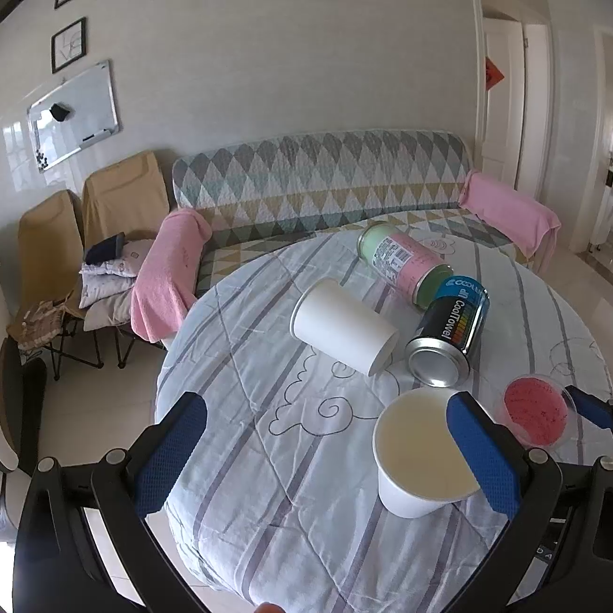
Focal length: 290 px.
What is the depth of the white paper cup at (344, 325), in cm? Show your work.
Physical span ~ 5.8 cm
Edges: (329, 355), (358, 300)
Span in the image = sqrt((358 - 329)**2 + (355 - 300)**2) = 62 px
Depth = focal length * physical span / span in the image = 290 * 5.8 / 62 = 27.1 cm
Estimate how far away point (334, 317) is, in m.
0.260
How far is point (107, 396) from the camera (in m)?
1.065
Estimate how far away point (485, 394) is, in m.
0.243
